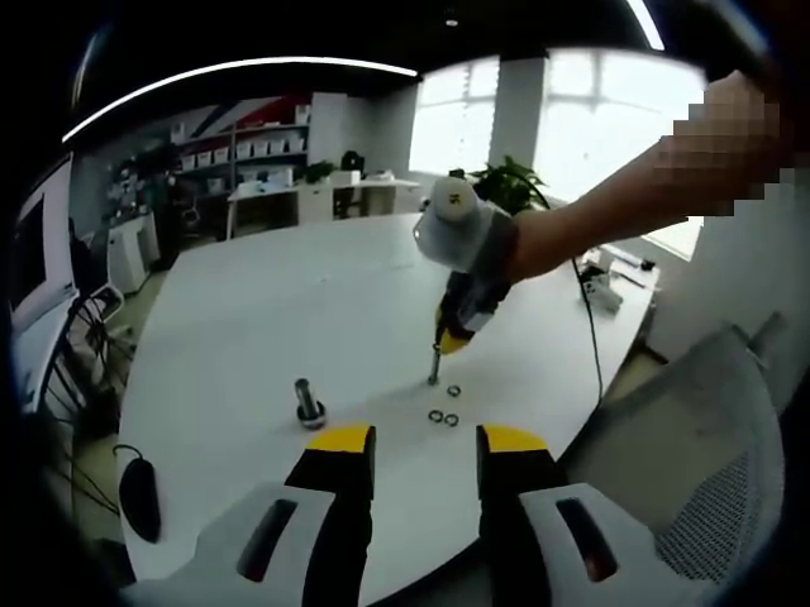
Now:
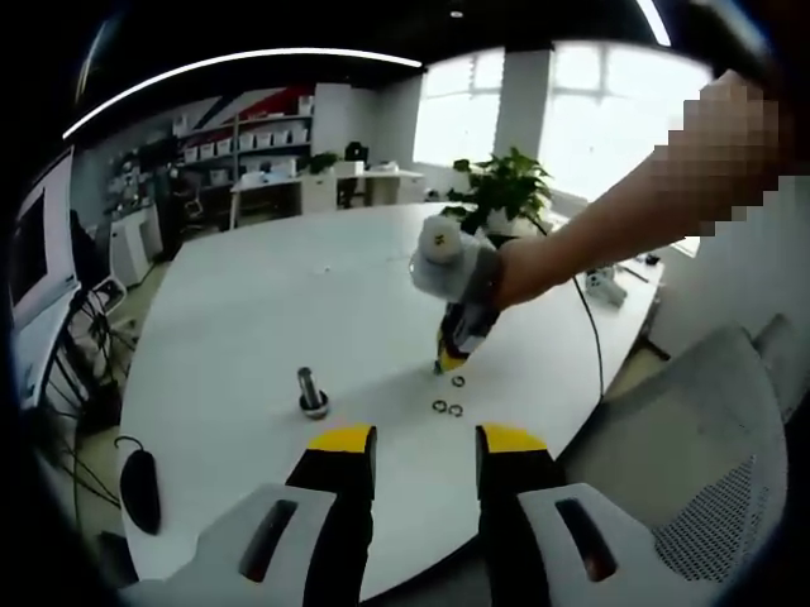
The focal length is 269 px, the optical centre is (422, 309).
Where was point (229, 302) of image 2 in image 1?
[227, 312]
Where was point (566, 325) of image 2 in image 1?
[563, 332]
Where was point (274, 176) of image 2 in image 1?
[270, 185]
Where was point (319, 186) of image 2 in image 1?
[316, 196]
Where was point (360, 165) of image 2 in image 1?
[356, 174]
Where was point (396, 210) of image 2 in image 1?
[392, 220]
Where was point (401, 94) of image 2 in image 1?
[397, 103]
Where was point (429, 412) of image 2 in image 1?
[426, 423]
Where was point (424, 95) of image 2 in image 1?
[420, 104]
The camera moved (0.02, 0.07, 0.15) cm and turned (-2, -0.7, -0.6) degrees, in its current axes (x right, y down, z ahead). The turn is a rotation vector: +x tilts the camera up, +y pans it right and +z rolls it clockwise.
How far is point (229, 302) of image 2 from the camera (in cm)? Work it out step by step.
In image 1: (227, 312)
Lens distortion: too large to triangulate
Depth by eye ≈ 44.7 cm
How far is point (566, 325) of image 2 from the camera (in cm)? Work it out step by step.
In image 1: (563, 332)
Lens distortion: too large to triangulate
Depth by eye ≈ 49.9 cm
